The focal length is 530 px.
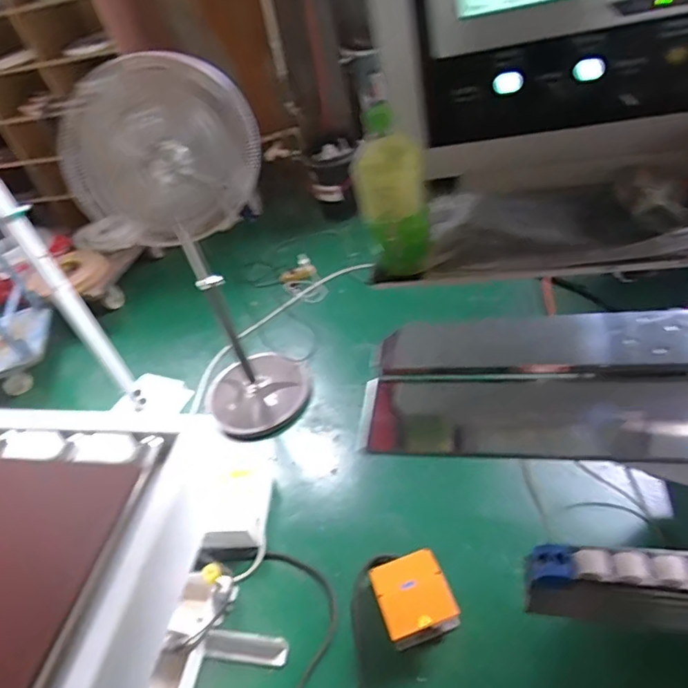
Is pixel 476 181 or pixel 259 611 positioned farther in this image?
pixel 259 611

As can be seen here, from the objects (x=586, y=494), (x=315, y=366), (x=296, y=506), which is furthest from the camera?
(x=315, y=366)

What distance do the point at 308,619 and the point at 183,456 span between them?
0.647m

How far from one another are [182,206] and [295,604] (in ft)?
3.872

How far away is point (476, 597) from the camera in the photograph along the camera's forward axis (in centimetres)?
145.6

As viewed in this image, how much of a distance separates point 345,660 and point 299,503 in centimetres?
50.5

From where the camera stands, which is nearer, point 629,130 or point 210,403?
point 629,130

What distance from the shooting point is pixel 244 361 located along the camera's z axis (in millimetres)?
1989

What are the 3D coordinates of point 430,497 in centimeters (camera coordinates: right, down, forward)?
(26.1, 46.6, 161.4)

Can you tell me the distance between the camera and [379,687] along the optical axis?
52.97 inches

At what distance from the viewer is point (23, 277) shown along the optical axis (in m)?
2.455

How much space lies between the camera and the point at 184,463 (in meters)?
1.743

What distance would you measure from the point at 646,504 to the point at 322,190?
2025 millimetres

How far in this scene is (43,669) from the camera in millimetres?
734

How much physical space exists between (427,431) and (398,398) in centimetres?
9.0

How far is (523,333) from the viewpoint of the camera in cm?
81.3

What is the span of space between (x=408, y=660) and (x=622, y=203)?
1.235 m

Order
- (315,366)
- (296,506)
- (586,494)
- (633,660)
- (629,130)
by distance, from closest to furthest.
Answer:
(629,130) < (633,660) < (586,494) < (296,506) < (315,366)

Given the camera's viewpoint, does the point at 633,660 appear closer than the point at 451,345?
No

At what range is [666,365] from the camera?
736 millimetres

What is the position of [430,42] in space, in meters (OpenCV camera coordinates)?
(0.121, -0.426, 0.752)

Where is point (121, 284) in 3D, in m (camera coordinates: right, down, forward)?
(-1.149, -0.308, 2.747)

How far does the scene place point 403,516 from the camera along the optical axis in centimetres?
163.2
